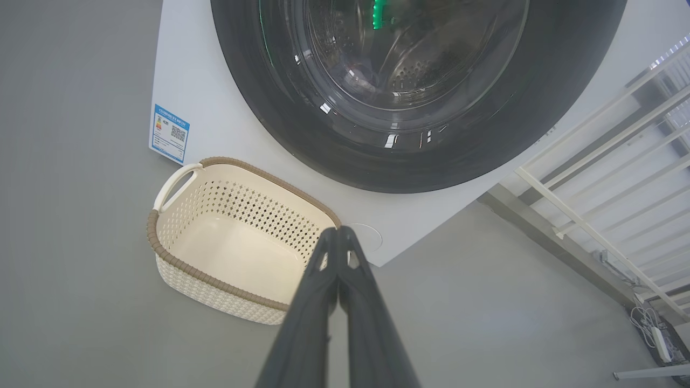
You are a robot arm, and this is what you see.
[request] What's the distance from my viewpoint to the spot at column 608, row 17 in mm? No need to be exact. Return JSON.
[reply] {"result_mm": 257}
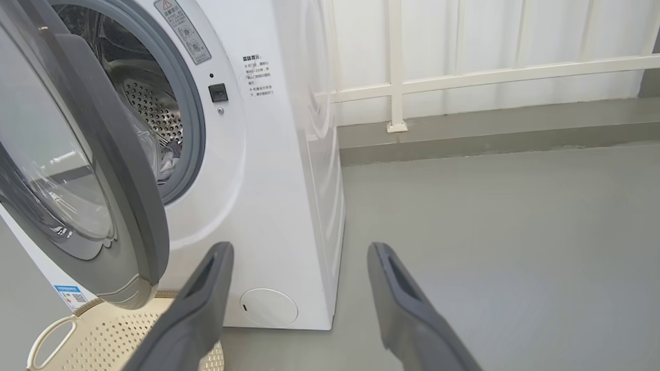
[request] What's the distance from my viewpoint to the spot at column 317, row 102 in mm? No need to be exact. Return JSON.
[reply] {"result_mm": 558}
